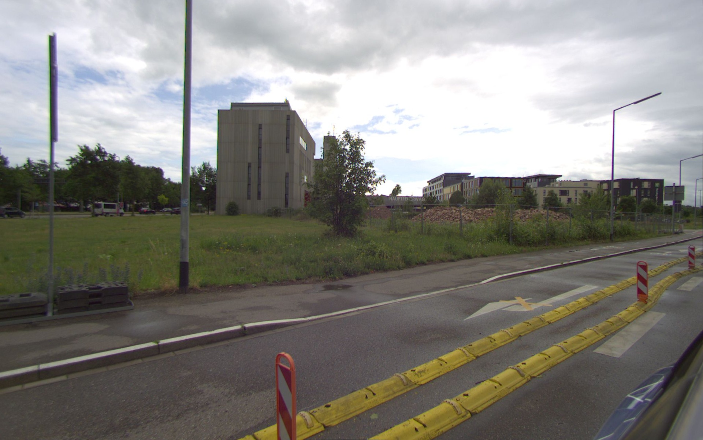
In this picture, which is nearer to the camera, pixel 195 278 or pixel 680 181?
pixel 195 278

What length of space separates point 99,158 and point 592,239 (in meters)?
60.7

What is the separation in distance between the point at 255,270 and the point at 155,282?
2.08 m

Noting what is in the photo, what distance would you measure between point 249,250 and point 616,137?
2425 centimetres

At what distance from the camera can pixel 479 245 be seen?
606 inches

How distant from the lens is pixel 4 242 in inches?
588

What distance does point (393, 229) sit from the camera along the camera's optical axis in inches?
985

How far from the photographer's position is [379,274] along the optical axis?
9116 mm

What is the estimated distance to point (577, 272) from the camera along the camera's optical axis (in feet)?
33.4

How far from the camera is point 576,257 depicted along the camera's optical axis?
1325 cm

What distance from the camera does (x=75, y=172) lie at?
5213 cm

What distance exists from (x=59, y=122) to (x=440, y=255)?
32.6 ft

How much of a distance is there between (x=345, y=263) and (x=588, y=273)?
6.95 m

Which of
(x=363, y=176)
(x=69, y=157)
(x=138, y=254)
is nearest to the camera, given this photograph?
(x=138, y=254)

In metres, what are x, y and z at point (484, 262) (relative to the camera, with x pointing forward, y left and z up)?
(11.44, -4.33, -1.41)

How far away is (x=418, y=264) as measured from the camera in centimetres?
1050

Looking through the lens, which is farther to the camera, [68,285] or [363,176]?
[363,176]

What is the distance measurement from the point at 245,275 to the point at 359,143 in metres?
11.4

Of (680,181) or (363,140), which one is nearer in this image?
(363,140)

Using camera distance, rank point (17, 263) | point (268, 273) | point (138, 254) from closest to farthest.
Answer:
point (268, 273) < point (17, 263) < point (138, 254)

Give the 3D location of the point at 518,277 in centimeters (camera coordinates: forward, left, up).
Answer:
(928, -438, -151)

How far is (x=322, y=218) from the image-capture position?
16826 mm

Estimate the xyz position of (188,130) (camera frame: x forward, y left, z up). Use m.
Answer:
(6.29, 2.74, 1.41)
